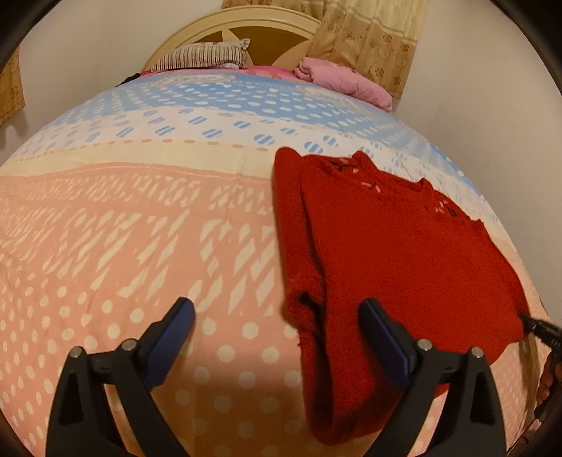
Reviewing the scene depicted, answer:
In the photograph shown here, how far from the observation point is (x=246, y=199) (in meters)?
0.188

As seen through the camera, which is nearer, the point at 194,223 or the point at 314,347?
the point at 314,347

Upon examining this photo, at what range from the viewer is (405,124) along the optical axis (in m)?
0.834

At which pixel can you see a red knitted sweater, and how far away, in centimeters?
(403, 253), 15.1 centimeters

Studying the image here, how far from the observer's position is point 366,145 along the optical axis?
355mm

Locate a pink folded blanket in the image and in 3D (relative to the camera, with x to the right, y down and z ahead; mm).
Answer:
(344,81), at (383, -863, 887)

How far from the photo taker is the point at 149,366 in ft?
0.197

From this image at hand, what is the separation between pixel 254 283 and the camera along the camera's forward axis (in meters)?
0.135

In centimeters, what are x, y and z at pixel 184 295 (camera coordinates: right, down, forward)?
(-5.5, 3.4, 12.1)

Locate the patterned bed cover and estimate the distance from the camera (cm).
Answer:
(140, 246), 13.7 cm

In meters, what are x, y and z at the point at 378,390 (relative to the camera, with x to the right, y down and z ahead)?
(0.052, 0.075, 0.079)

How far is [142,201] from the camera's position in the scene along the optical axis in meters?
0.163

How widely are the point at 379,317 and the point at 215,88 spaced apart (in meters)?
0.682

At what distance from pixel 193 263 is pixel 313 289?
0.080 metres

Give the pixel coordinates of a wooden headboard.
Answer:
(245, 31)

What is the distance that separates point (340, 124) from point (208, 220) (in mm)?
424

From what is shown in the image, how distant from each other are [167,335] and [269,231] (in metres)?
0.109

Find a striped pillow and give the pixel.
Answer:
(207, 56)

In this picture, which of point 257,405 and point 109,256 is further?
point 109,256

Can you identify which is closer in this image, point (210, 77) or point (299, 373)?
point (299, 373)

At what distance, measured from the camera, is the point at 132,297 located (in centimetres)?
11.2

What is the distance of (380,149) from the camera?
1.200ft
